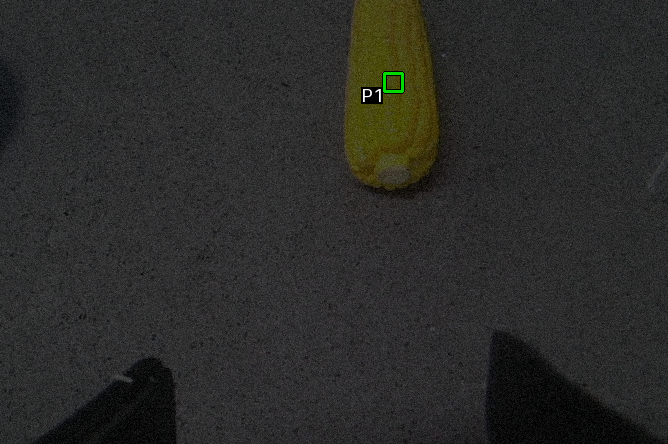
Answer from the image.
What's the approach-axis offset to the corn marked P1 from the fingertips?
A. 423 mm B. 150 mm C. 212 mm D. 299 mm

C

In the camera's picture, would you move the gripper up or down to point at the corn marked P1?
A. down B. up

B

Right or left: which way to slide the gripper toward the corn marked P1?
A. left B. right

B

